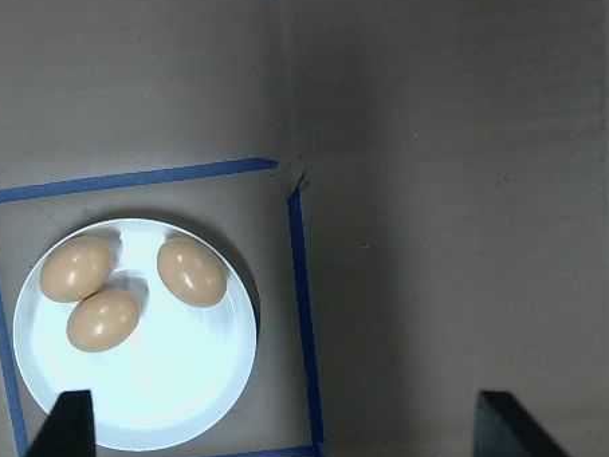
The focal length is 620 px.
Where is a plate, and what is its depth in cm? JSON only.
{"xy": [172, 379], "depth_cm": 48.8}
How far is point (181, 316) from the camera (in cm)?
47.9
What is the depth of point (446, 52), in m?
0.45
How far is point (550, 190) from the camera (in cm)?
46.3
